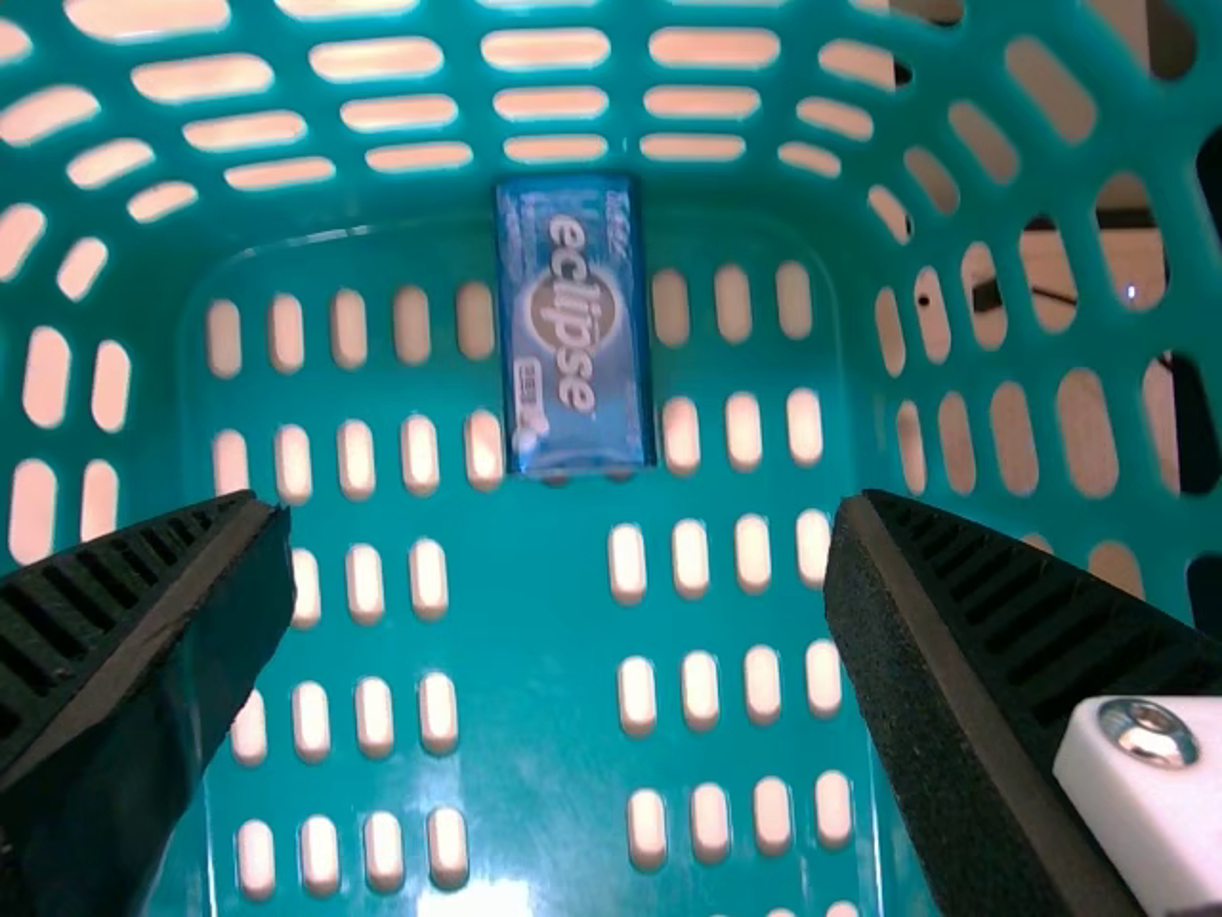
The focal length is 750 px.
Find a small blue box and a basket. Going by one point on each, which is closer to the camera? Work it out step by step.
Small blue box: pixel (569, 310), depth ≈ 19.1 cm
Basket: pixel (541, 702), depth ≈ 21.1 cm
Compare the depths: 19.1 < 21.1
Answer: small blue box
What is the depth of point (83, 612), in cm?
8.6
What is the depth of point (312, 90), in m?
0.155
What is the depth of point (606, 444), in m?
0.189
